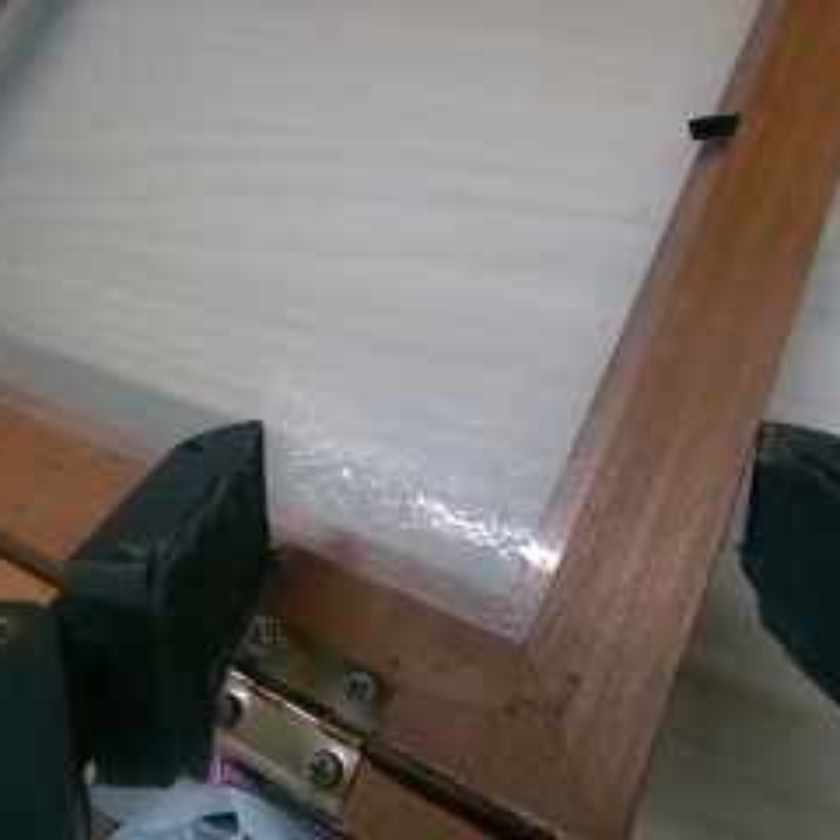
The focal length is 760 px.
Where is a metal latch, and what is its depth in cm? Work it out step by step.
Position in the image: (302, 698)
Edges: (267, 775), (331, 647)
Apparent size = √((331 − 267)² + (775 − 647)²) = 143 px
Real size ≈ 1.7 cm
Depth = focal length × real size ÷ apparent size = 760 × 1.7 ÷ 143 = 9.0 cm
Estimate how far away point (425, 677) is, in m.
0.09
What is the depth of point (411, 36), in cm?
19.6
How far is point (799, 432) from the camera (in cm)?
9.5
